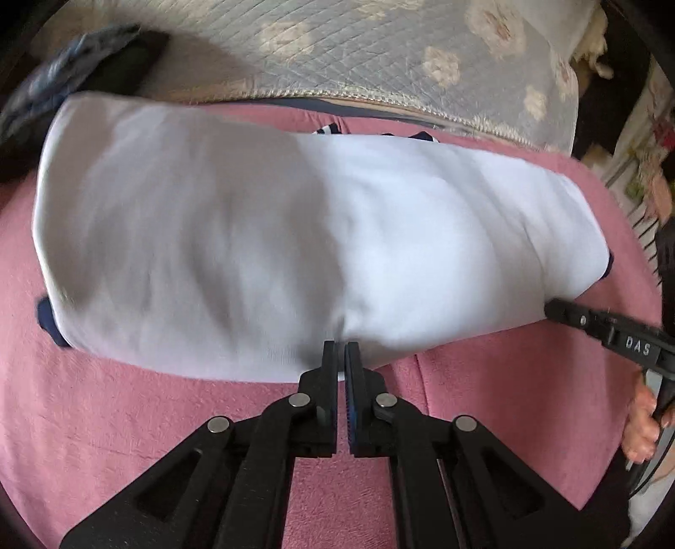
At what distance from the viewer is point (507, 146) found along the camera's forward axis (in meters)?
0.416

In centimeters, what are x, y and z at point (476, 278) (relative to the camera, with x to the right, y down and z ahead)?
(8.4, -0.2, 14.0)

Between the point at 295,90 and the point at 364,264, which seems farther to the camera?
the point at 295,90

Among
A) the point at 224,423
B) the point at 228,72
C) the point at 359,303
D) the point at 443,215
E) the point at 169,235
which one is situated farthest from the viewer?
the point at 228,72

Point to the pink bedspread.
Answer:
(127, 422)

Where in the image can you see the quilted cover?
(338,51)

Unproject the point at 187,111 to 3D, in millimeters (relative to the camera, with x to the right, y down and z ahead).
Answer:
(-101, -116, 127)

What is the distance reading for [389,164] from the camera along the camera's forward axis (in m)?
0.191

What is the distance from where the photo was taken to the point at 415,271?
0.464 ft

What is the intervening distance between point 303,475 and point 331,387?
0.061 meters

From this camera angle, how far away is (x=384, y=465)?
4.35 inches

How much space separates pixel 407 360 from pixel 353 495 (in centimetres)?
8.8

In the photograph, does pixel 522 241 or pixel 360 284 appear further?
pixel 522 241

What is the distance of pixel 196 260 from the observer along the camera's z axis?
10.1 cm

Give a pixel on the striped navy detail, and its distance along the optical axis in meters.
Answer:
(327, 129), 0.233 meters

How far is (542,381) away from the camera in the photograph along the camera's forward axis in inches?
6.00

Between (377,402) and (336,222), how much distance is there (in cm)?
10.9

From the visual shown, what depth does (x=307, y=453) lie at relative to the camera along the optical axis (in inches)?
2.61

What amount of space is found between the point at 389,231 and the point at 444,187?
6.9 centimetres

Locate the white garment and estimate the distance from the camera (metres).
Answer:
[295, 237], 0.132 metres

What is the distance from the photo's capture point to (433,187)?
17.5 cm
